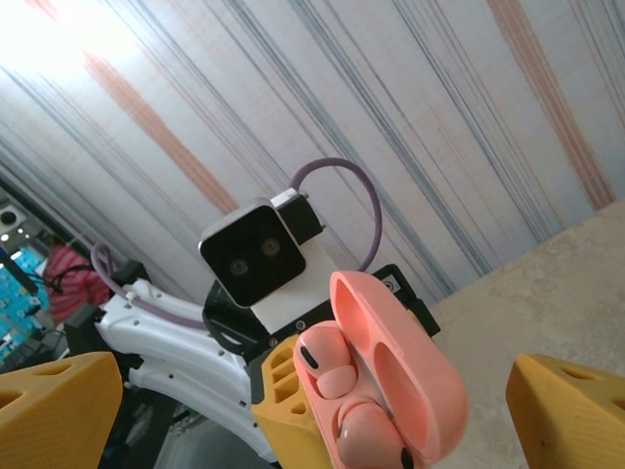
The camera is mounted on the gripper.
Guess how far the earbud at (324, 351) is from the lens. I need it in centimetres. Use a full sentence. The earbud at (324, 351) has a depth from the camera of 11.3 cm.
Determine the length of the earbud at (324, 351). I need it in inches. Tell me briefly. Along its longest axis, the earbud at (324, 351) measures 0.8 in.
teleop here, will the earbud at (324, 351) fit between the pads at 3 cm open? Yes.
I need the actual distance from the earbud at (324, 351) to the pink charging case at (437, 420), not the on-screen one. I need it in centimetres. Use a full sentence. The 3D distance between the earbud at (324, 351) and the pink charging case at (437, 420) comes to 4.1 cm.
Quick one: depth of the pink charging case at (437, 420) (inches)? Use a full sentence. The pink charging case at (437, 420) has a depth from the camera of 3.1 in.
